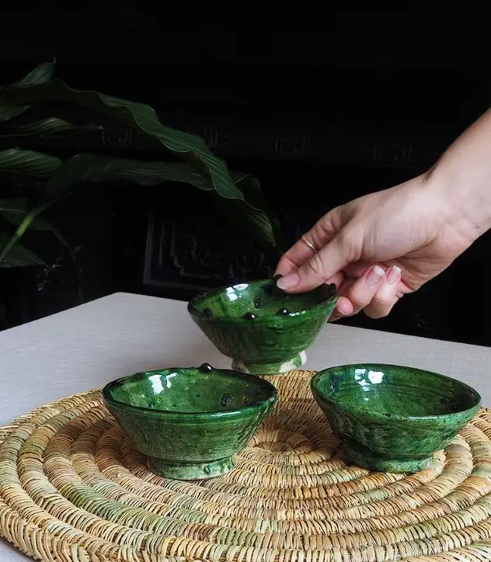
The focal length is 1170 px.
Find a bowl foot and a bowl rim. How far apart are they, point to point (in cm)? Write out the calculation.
Bowl foot: pixel (189, 468), depth ≈ 75.6 cm
Bowl rim: pixel (192, 414), depth ≈ 71.3 cm
Gap across the image ≈ 4.0 cm
Depth gap = 75.6 − 71.3 = 4.3 cm
Total distance = √(gap across the image² + depth gap²) = √(4.0² + 4.3²) = 5.9 cm
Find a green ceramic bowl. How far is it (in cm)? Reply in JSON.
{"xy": [189, 416], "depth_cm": 71.2}
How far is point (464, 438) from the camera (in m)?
0.837
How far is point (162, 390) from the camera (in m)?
0.808
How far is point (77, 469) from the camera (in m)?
0.772
